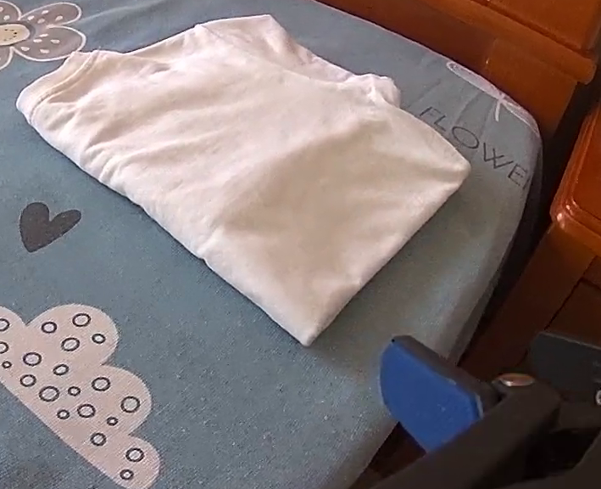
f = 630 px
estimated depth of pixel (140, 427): 11.5 inches
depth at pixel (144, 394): 12.0 inches
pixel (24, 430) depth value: 10.7 inches
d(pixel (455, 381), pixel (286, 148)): 12.2 inches
